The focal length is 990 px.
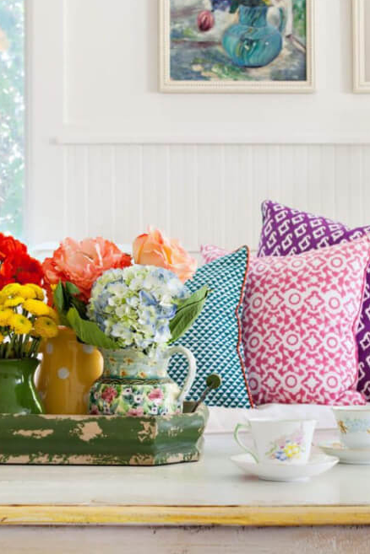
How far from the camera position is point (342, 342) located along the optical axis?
8.03 ft

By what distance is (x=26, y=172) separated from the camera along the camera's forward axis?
331 cm

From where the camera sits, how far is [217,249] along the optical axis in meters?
2.78

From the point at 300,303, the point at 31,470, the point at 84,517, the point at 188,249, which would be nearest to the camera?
the point at 84,517

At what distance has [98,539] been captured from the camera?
3.57ft

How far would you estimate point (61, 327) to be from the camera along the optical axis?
158 centimetres

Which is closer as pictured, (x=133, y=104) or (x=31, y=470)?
(x=31, y=470)

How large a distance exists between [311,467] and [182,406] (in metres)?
0.35

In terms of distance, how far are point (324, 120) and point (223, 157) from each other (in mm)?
356

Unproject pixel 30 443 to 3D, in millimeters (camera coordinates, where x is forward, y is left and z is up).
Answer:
(1389, 217, -235)

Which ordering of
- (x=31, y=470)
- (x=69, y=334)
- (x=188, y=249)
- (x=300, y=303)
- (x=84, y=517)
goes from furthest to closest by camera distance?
1. (x=188, y=249)
2. (x=300, y=303)
3. (x=69, y=334)
4. (x=31, y=470)
5. (x=84, y=517)

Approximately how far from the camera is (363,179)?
3264 mm

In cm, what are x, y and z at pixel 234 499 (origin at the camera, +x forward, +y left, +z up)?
(112, -6, -26)

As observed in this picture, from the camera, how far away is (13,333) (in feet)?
5.05

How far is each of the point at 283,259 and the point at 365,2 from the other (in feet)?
3.76

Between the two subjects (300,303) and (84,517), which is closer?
(84,517)

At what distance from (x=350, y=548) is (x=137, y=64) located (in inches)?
97.4

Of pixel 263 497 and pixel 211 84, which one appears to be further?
pixel 211 84

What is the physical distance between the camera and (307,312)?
96.5 inches

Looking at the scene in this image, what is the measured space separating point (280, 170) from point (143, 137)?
461 mm

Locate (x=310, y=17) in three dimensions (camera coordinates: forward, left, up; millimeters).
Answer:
(3283, -412, 850)

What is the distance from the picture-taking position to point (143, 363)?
58.6 inches

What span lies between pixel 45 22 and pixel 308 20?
2.83ft
